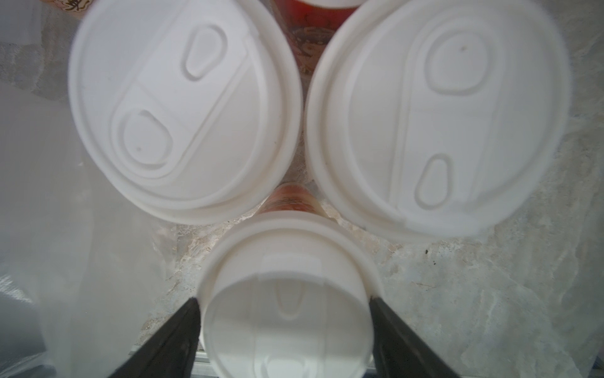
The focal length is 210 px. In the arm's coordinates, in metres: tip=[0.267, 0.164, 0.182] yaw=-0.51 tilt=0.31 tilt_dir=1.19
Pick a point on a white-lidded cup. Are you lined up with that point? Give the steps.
White-lidded cup: pixel (290, 277)
Spot straight below the gripper: (290, 309)
Offset right in the picture: about 0.001 m
Offset up in the picture: about 0.026 m
Picture right, in the arm's axes = (cos(yaw), sin(yaw)) = (cos(-0.51), sin(-0.51)) = (0.873, -0.488)
Picture up, in the arm's axes = (-sin(yaw), cos(yaw)) = (0.488, 0.873)
Move = offset right * picture right + offset up * picture up = 0.001 * (0.873, -0.488) + 0.026 * (0.488, 0.873) = (0.014, 0.022) m
Target = tip + move = (0.267, 0.164) + (0.014, 0.022) = (0.281, 0.186) m
Distance to move = sqrt(0.014^2 + 0.022^2) = 0.026 m
Lined up (within 0.02 m)? 0.026 >= 0.02, so no
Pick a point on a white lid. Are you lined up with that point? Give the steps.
White lid: pixel (185, 92)
Spot straight below the gripper: (290, 309)
Offset right in the picture: about -0.037 m
Offset up in the picture: about 0.084 m
Picture right, in the arm's axes = (cos(yaw), sin(yaw)) = (cos(-0.51), sin(-0.51)) = (0.873, -0.488)
Picture up, in the arm's axes = (-sin(yaw), cos(yaw)) = (0.488, 0.873)
Move = offset right * picture right + offset up * picture up = -0.037 * (0.873, -0.488) + 0.084 * (0.488, 0.873) = (0.009, 0.091) m
Target = tip + move = (0.267, 0.164) + (0.009, 0.091) = (0.276, 0.255) m
Distance to move = sqrt(0.009^2 + 0.091^2) = 0.091 m
Lined up (within 0.02 m)? 0.091 >= 0.02, so no
